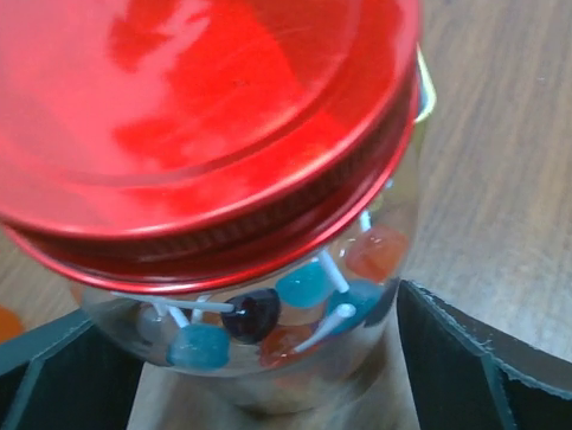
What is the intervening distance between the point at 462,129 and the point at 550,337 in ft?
0.309

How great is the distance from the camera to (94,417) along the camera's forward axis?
0.347ft

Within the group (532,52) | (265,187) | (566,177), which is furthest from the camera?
(532,52)

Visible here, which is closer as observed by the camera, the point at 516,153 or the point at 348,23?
the point at 348,23

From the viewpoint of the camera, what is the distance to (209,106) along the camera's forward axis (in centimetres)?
5.9

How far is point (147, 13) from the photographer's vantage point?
0.066 meters

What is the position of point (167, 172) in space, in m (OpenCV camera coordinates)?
(-0.014, -0.005, 0.056)

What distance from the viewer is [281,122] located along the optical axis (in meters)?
0.057

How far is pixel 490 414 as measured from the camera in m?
0.080

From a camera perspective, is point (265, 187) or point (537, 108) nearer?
point (265, 187)

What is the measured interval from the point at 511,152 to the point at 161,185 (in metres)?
0.182

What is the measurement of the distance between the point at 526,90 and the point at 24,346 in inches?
8.63

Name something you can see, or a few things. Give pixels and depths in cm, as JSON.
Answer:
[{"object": "red lid", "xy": [171, 82], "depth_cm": 6.1}]

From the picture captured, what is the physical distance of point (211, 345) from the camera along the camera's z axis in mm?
80

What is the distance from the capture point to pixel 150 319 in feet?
0.260

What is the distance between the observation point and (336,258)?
0.076 meters

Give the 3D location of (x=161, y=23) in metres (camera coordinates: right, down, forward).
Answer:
(-0.017, -0.027, 0.065)

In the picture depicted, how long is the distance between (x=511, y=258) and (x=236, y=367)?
13.0 cm
